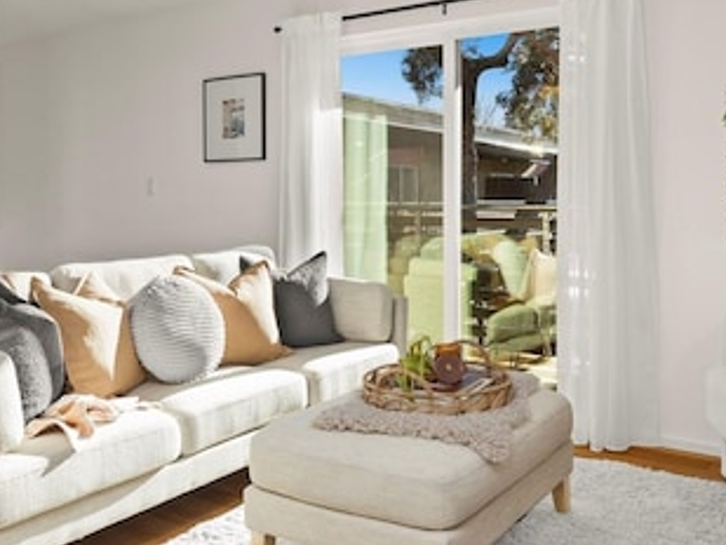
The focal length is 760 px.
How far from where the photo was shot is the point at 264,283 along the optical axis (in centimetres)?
368

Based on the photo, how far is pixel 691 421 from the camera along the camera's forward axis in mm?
3477

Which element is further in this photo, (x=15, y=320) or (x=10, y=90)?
(x=10, y=90)

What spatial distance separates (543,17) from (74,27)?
3.82 metres

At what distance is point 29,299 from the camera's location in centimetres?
288

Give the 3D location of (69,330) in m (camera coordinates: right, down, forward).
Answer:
(-1.02, 0.20, 2.83)

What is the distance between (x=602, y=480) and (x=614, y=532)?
20.3 inches

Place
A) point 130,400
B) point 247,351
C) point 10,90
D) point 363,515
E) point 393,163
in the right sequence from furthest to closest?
point 10,90
point 393,163
point 247,351
point 130,400
point 363,515

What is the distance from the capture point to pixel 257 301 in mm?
3556

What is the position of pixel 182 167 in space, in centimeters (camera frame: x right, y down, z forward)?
(-124, -74, 544)

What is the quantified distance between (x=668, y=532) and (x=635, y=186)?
1584 millimetres

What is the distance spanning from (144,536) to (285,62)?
2906mm

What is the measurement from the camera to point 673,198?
346 cm

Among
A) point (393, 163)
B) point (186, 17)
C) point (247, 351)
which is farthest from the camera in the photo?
point (186, 17)

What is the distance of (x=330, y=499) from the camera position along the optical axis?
2.18 m

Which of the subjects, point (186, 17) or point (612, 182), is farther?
point (186, 17)

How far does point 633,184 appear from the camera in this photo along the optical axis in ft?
11.4

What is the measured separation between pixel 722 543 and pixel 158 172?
14.3 ft

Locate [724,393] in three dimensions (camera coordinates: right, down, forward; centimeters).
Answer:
(136, 45, 278)

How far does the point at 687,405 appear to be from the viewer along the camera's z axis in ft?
11.4

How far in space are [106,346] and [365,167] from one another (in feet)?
7.08

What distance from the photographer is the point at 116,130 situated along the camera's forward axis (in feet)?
19.1

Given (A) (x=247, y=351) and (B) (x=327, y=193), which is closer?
(A) (x=247, y=351)
